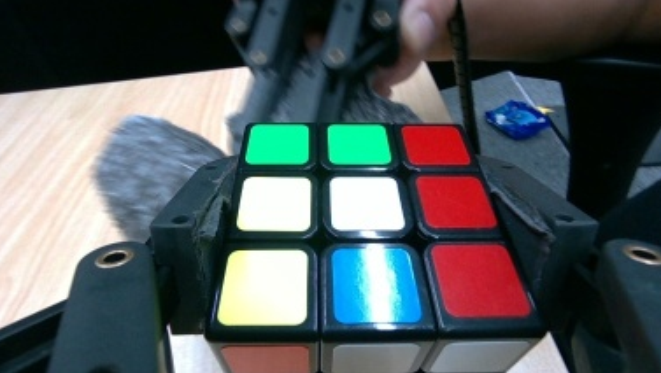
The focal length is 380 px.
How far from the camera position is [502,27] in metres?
0.299

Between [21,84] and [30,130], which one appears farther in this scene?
[21,84]

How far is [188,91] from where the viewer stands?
1.465ft

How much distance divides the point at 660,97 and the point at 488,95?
122.3cm

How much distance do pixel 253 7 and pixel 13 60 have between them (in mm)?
933

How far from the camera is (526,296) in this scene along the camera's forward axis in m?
0.063

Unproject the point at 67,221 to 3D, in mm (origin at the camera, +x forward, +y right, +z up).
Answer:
(309, -216, -29)

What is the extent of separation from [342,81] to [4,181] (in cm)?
38.3

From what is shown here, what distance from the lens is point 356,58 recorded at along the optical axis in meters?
0.141

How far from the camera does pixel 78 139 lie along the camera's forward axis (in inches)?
15.58

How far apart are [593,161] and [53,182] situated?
567mm

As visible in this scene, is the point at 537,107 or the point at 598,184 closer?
the point at 598,184

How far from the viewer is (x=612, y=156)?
424 mm

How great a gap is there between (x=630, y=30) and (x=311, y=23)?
0.318 meters

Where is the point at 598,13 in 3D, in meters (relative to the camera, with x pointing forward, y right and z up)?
(0.309, 0.218, 0.141)

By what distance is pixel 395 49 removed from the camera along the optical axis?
0.149 m

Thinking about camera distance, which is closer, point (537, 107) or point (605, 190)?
point (605, 190)

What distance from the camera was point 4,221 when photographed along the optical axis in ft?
1.037

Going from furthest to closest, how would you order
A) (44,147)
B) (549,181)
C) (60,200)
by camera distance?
1. (549,181)
2. (44,147)
3. (60,200)

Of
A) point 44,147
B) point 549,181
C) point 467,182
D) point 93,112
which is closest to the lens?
point 467,182

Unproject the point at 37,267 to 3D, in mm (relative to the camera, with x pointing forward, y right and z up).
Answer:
(277, -216, -60)

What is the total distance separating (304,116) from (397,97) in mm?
285

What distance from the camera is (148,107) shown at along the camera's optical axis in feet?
1.408
